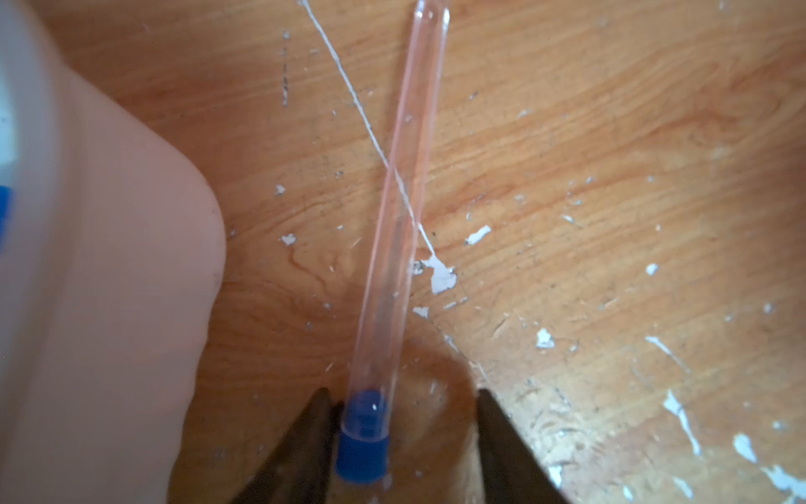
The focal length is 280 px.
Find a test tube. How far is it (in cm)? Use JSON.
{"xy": [362, 460], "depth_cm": 8.8}
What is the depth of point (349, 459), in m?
0.089
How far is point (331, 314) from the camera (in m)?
0.100
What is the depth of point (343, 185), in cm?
10.6
